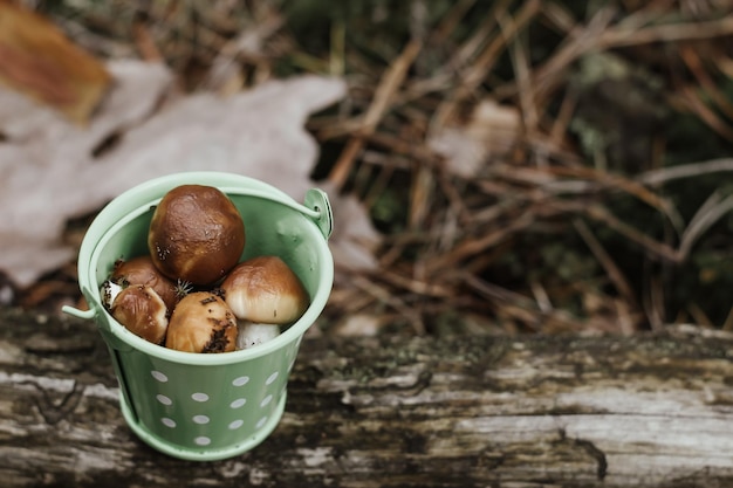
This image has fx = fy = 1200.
Identify whichever of the dry brown leaf seen at (478, 138) and the mint green bucket lies farther from the camera.
Comparing the dry brown leaf seen at (478, 138) with the mint green bucket, the object at greater depth is the dry brown leaf.
Estimate the distance from the camera to the bucket rim.
From the viewpoint of this photo, the bucket rim is 13.0 in away.
what is distance of the brown mushroom cap seen at (196, 234) to the camera
The brown mushroom cap seen at (196, 234) lies at roughly 12.5 in from the camera.
Quick one: depth of the twig seen at (375, 111)?
The camera is separated from the twig seen at (375, 111) by 20.2 in.
